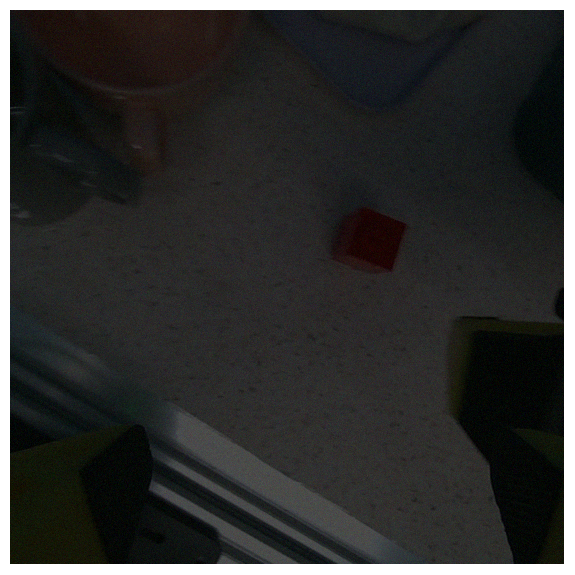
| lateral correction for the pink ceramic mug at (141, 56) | 0.115 metres to the left. |
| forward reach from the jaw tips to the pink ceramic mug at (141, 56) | 0.247 metres. |
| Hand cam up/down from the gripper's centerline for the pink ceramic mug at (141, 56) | Up. |
